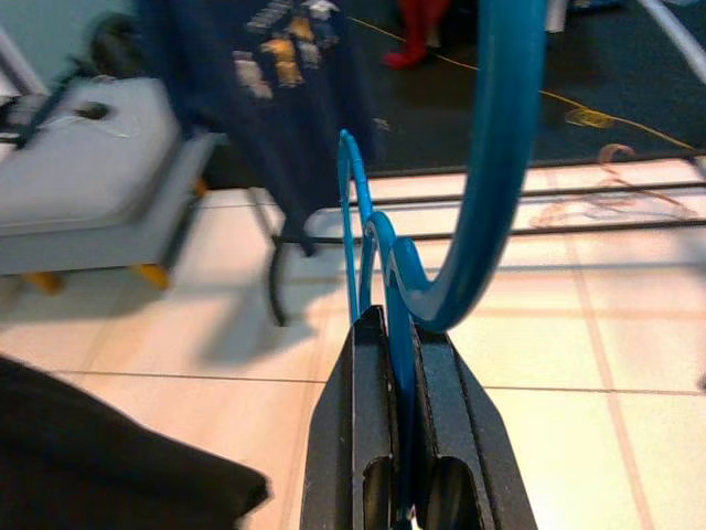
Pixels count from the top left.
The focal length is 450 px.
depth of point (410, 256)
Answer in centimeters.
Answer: 8.2 centimeters.
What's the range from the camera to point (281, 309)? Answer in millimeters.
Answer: 936 millimeters.
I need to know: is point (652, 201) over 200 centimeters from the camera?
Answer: Nope.
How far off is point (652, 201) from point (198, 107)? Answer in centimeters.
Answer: 96.0 centimeters.
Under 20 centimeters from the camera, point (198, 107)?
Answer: Nope.
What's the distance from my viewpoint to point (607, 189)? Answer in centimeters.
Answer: 102.9 centimeters.
